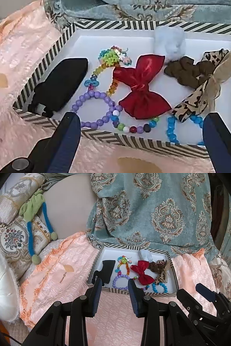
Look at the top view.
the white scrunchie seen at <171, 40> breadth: 51 mm
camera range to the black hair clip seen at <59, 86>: 341 mm
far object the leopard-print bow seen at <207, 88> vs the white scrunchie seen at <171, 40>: the white scrunchie
